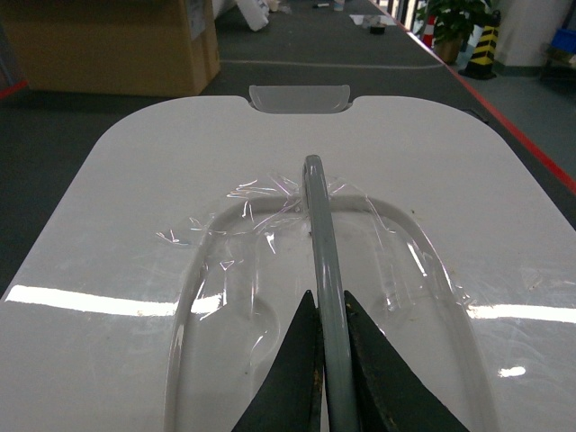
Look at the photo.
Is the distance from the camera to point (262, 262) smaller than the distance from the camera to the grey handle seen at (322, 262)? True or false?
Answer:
false
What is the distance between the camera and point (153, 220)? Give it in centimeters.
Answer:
16.0 centimeters
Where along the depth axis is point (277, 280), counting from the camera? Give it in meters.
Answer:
0.138 meters
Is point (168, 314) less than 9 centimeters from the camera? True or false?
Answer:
false
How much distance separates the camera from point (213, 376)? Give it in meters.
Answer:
0.115 meters
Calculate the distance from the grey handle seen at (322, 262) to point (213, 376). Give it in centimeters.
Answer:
5.4 centimeters
